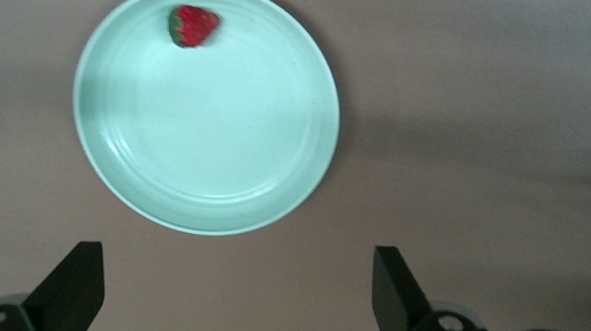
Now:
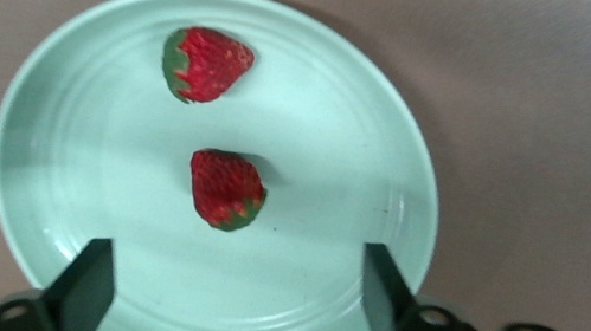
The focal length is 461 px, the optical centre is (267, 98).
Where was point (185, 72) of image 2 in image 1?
[181, 29]
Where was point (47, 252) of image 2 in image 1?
[111, 164]
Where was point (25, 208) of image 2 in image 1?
[95, 136]
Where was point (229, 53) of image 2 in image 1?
[204, 17]
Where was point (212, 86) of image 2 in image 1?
[197, 36]
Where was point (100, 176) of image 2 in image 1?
[138, 111]
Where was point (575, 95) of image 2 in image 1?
[407, 13]
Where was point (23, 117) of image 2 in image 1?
[89, 76]
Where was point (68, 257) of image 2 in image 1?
[124, 167]
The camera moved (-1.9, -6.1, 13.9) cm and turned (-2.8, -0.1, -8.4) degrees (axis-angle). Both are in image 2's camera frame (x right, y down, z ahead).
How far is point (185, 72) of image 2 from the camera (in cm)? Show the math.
Match in image 1: (181, 29)
Lens distortion: small
Corrected for the turn = (181, 29) rotated by (2.8, 0.1, 8.4) degrees = (194, -6)
Shift in y = -6 − 72 = -78 px
Pixels from centre = -6 − 98 = -104 px
Depth = (focal length × move down − pixels from centre × move ahead) / shift = (461 × (-6.1) − (-104) × 13.9) / (-78) = (-2812.1 − (-1445.6)) / (-78) = -1366.5 / (-78) = 17.5 cm
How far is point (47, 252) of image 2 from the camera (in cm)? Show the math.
Match in image 1: (111, 164)
Lens distortion: small
Corrected for the turn = (111, 164) rotated by (2.8, 0.1, 8.4) degrees = (106, 118)
Shift in y = 118 − 252 = -134 px
Pixels from centre = 118 − 98 = 20 px
Depth = (focal length × move down − pixels from centre × move ahead) / shift = (461 × (-6.1) − 20 × 13.9) / (-134) = (-2812.1 − 278) / (-134) = -3090.1 / (-134) = 23.1 cm
